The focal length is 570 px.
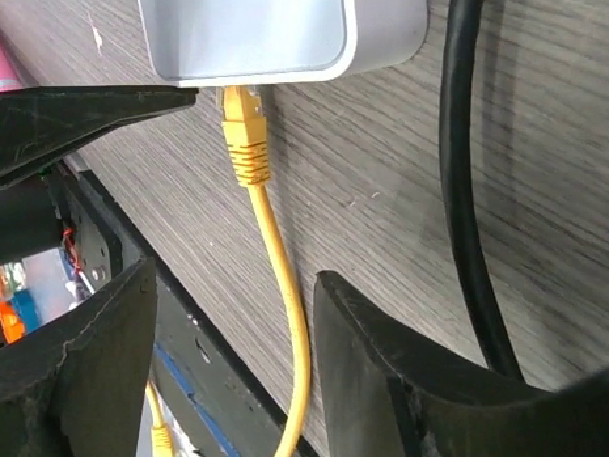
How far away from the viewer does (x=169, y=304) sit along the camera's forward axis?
315 mm

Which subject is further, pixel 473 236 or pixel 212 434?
pixel 212 434

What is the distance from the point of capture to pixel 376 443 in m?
0.080

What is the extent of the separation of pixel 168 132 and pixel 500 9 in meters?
0.169

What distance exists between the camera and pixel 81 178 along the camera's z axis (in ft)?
1.239

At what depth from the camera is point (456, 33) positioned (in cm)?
11.4

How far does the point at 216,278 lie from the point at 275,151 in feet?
0.290

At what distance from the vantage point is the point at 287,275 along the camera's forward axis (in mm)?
197

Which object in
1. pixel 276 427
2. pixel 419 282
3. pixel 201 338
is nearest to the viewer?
pixel 419 282

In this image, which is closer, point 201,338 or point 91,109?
point 91,109

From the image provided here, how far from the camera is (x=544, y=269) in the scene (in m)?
0.126

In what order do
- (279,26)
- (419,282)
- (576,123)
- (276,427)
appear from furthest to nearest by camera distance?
(276,427) → (419,282) → (279,26) → (576,123)

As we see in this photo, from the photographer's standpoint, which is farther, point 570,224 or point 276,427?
point 276,427

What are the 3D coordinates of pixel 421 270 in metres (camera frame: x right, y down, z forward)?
(0.030, 0.011, 0.155)

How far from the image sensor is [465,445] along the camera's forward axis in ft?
0.165

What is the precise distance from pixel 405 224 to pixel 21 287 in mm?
741

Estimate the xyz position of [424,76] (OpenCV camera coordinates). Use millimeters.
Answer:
(27, -35, 134)

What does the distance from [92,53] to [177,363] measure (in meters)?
0.186

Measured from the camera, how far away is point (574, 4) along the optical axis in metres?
0.104

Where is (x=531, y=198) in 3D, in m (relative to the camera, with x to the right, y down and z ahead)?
(0.046, -0.006, 0.123)

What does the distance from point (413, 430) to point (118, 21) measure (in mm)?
248

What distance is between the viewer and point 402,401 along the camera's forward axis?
6.8 centimetres

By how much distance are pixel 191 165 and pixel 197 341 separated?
0.107 m
